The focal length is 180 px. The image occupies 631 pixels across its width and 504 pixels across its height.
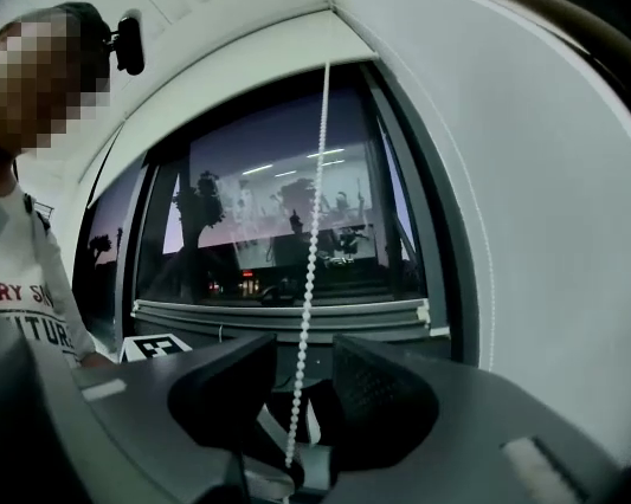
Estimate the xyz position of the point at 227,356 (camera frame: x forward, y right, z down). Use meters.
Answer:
(0.059, -0.034, 0.041)

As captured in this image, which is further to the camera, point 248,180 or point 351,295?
point 248,180

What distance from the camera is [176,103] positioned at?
501 mm

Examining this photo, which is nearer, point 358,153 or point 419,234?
point 419,234

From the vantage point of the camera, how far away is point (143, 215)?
458mm

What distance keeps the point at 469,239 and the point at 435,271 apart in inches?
2.88

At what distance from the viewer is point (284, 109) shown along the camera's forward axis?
445 millimetres

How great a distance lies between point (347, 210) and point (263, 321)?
0.884 feet

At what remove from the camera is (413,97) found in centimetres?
28.4

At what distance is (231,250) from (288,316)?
206 millimetres

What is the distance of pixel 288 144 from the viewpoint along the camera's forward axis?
416mm

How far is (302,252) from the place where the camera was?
1.160 ft

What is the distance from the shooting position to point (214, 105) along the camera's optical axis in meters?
0.471

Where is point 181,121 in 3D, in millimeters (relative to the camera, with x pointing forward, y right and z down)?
(475, -495, -494)

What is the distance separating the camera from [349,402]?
76mm

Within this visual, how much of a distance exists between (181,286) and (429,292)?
558 millimetres

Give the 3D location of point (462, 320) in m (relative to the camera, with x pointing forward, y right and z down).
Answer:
(0.214, 0.216, 0.099)

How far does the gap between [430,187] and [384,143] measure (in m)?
0.145

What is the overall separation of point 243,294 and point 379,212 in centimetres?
32.5

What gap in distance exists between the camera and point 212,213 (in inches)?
16.75

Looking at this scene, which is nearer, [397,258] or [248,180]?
[397,258]
